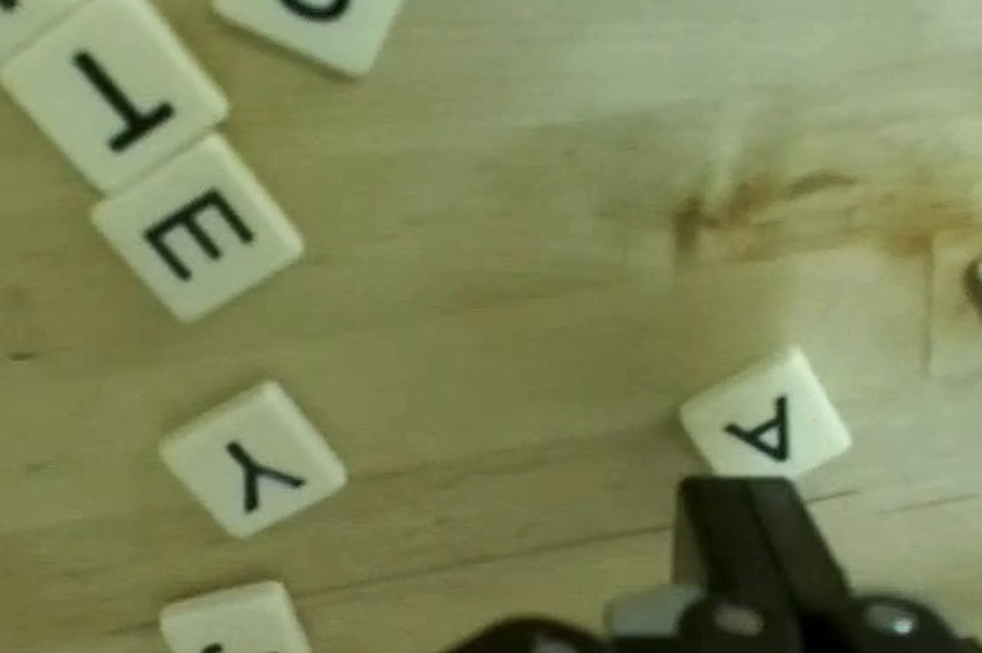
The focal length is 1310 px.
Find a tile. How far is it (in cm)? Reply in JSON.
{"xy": [768, 418], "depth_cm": 18.5}
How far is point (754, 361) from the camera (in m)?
0.181
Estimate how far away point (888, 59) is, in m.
0.158
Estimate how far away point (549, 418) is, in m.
0.183
